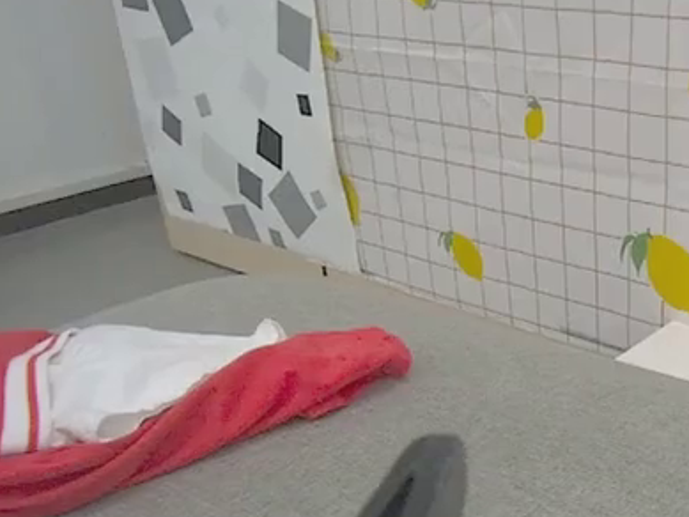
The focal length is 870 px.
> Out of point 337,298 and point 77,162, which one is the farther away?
point 77,162
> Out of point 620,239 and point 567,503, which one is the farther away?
point 620,239
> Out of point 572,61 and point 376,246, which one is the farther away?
point 376,246
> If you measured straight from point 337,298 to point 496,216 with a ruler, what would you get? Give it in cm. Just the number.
60.1
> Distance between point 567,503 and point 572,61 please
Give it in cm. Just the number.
76.3
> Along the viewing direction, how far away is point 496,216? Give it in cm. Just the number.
118.4
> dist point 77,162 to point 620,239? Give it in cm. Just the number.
145.3
